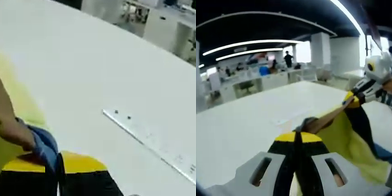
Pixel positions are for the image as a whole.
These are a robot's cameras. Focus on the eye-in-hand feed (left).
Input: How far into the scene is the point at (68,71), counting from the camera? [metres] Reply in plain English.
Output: Around 0.544 m.
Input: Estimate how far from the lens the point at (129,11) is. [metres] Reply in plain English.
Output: Around 3.850 m.
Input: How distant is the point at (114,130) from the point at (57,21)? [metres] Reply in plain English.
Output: They're about 0.700 m apart.
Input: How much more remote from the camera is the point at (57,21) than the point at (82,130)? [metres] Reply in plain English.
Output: Looks like 0.501 m.
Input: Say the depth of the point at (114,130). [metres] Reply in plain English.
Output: It's about 0.411 m away.
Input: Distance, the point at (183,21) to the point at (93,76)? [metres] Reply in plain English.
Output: Somewhere around 1.868 m.
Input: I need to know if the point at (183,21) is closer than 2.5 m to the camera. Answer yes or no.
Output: yes
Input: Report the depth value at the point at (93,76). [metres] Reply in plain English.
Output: Maybe 0.559 m.
